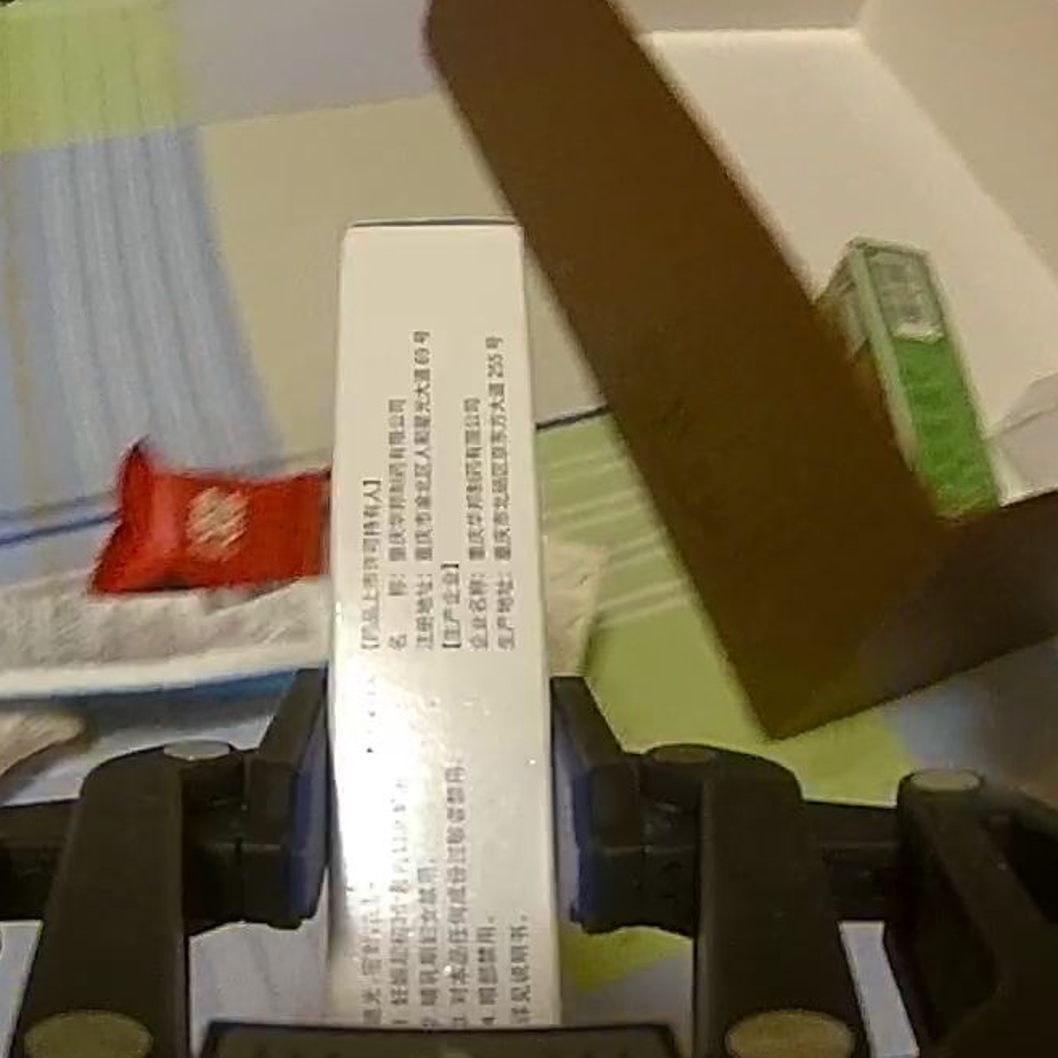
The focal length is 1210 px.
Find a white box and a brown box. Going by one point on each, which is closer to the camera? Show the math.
White box: at (441, 729), depth ≈ 13.2 cm
Brown box: at (717, 55), depth ≈ 55.4 cm
Comparison: 13.2 < 55.4
Closer to the camera: white box
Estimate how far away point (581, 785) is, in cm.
11.2
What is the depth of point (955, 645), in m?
0.320
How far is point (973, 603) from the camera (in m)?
0.292
